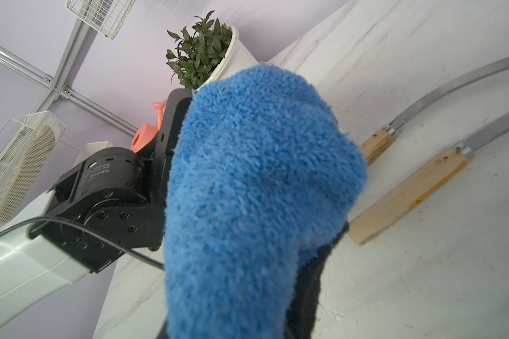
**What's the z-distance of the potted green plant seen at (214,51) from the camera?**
Around 42.8 centimetres.

